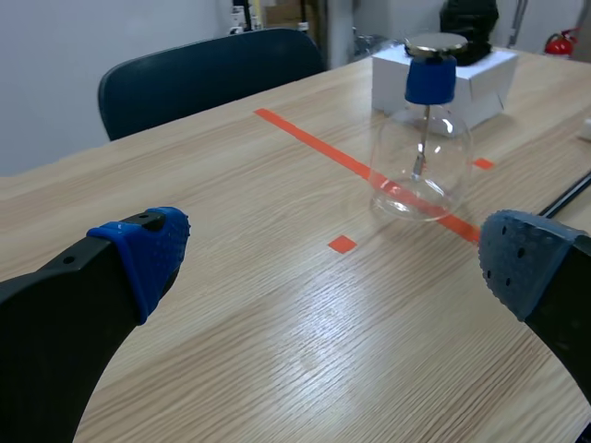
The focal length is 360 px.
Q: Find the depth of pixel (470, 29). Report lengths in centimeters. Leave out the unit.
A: 214.7
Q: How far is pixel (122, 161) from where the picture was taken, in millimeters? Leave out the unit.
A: 485
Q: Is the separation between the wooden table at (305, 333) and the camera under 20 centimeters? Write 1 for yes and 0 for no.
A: 0
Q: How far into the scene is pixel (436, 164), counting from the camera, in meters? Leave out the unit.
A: 0.309
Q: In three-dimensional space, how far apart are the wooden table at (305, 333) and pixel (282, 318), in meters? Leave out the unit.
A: 0.022
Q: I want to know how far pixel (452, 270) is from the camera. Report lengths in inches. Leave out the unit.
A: 12.0
